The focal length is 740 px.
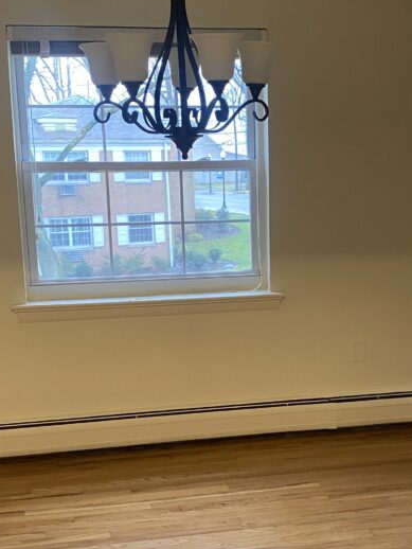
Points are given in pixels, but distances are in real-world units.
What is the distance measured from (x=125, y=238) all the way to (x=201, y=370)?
0.76m

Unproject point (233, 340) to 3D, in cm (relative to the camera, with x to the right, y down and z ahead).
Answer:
(14, 34, 373)

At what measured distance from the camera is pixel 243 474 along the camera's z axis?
334 centimetres

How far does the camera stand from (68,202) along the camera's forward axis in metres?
3.64

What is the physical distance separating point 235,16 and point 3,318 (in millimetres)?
1794

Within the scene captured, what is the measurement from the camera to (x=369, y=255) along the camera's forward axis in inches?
149

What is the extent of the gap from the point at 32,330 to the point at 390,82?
84.3 inches

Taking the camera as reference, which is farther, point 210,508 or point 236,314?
point 236,314

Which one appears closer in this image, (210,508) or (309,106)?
(210,508)

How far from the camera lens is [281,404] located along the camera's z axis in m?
3.80

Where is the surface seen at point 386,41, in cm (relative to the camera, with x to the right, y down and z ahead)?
(89, -114, 368)

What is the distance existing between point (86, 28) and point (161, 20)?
1.14ft

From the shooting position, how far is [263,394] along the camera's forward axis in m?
3.79

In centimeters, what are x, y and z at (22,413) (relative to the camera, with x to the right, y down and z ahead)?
(-89, 68, 363)

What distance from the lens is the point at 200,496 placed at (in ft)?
10.3

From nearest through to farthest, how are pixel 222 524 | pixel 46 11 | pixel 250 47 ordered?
1. pixel 250 47
2. pixel 222 524
3. pixel 46 11

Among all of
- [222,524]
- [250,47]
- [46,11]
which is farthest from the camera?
[46,11]

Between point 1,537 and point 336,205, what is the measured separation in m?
2.18

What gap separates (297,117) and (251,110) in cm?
24

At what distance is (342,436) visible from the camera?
377 centimetres

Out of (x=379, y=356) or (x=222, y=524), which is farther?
(x=379, y=356)

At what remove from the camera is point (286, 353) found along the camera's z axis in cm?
379

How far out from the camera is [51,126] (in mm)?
3598
